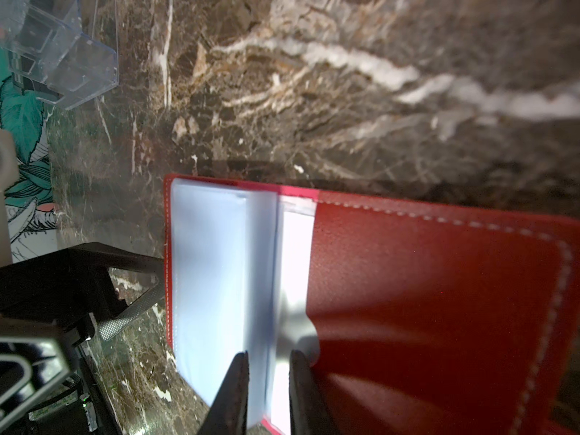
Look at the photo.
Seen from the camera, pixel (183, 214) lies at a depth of 11.1cm.
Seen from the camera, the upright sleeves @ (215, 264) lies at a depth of 9.9cm.
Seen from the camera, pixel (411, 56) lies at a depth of 6.9cm.
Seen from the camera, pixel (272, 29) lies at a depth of 9.4cm.
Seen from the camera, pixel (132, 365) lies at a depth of 22.8cm.
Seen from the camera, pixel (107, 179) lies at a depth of 22.5cm.
